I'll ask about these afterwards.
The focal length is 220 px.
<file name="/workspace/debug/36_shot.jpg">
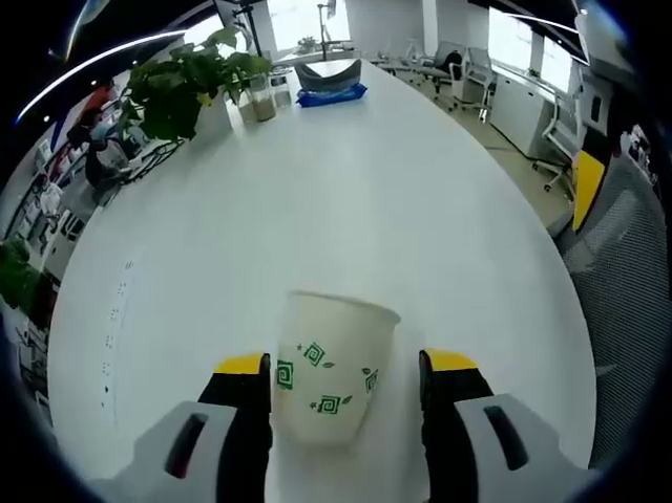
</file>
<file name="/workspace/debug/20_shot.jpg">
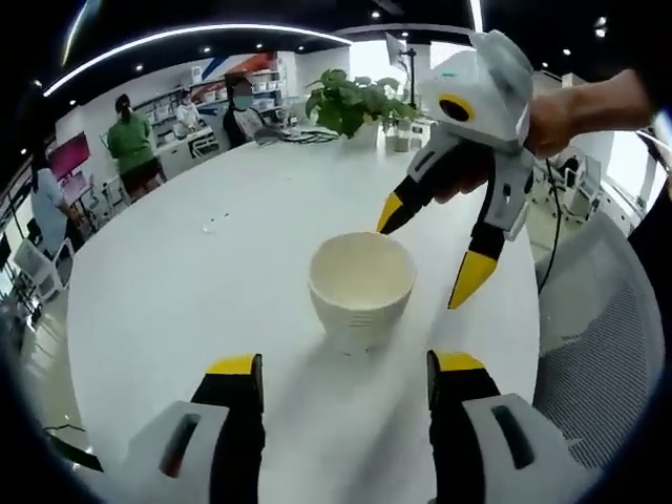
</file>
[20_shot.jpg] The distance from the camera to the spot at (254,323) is 24.1 centimetres.
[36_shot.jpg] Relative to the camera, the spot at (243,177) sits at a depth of 30.4 centimetres.
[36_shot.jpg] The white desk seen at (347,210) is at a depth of 23.7 centimetres.
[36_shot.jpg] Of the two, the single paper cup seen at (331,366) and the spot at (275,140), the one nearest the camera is the single paper cup seen at (331,366).
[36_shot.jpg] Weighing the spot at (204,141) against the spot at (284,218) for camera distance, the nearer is the spot at (284,218).
